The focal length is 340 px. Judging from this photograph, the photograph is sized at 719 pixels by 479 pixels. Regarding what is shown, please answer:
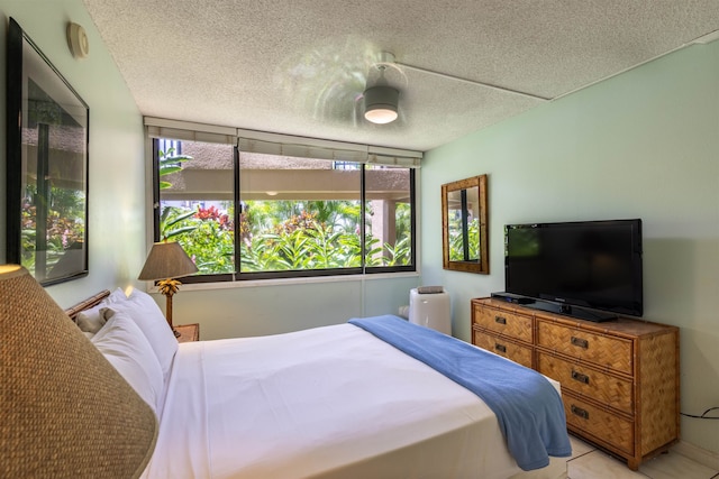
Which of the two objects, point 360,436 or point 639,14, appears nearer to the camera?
point 360,436

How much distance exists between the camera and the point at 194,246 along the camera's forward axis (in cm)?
349

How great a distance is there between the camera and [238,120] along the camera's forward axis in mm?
3246

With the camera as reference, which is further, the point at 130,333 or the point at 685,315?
the point at 685,315

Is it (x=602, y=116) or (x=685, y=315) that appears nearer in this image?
(x=685, y=315)

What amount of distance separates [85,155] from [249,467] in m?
1.60

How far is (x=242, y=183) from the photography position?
367 centimetres

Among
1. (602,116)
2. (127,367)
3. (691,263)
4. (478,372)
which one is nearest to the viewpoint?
(127,367)

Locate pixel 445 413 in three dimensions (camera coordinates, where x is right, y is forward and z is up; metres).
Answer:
(0.35, 1.36, -0.70)

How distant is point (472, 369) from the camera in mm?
1744

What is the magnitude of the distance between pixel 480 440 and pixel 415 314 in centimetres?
234

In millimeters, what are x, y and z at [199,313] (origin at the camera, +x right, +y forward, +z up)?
(-1610, 3393, -746)

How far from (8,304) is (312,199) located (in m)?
3.74

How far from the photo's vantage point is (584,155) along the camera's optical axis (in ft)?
8.51

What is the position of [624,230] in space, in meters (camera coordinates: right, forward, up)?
(1.67, 2.13, 0.06)

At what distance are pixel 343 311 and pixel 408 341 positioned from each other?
6.50 feet

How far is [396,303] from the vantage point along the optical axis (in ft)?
14.4

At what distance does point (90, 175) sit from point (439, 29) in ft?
6.55

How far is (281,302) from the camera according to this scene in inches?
147

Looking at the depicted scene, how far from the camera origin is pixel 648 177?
221 centimetres

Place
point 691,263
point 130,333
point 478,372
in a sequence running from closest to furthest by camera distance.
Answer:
point 130,333
point 478,372
point 691,263

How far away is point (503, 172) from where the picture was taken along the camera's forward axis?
331cm

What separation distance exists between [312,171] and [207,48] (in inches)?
82.2
